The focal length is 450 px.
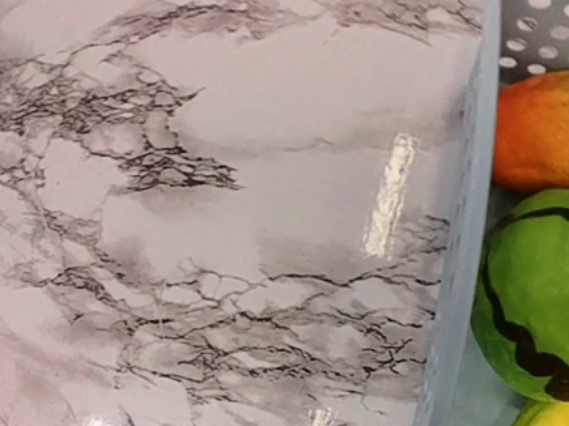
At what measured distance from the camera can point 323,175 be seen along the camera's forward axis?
0.21 m

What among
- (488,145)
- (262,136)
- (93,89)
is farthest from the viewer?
(93,89)

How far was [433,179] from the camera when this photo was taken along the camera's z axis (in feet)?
0.66

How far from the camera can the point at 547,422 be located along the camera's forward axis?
14.2cm

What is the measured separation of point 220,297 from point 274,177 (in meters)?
0.06

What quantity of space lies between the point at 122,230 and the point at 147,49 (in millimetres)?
104

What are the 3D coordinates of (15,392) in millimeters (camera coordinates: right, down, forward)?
(-168, 106, 229)

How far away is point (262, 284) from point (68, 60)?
18.5cm

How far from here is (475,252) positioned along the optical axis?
0.376ft

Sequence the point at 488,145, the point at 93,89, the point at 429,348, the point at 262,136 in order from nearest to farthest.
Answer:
the point at 488,145 < the point at 429,348 < the point at 262,136 < the point at 93,89

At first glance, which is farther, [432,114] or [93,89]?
[93,89]

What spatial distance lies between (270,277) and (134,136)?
4.19 inches

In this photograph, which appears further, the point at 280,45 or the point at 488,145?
the point at 280,45

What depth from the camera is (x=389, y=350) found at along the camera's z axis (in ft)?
0.64

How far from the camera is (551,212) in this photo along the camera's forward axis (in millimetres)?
127

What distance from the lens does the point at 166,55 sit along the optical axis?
0.24m

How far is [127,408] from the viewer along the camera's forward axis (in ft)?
0.70

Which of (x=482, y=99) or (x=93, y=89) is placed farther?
(x=93, y=89)

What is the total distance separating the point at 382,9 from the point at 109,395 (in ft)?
0.82

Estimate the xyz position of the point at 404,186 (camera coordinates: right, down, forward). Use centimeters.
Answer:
(5.6, -1.3, 20.5)

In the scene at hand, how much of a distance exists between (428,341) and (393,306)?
0.02 m

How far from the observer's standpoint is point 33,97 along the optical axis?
25.4 cm

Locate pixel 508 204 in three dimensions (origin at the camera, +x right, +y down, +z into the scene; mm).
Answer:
(101, -5, 187)
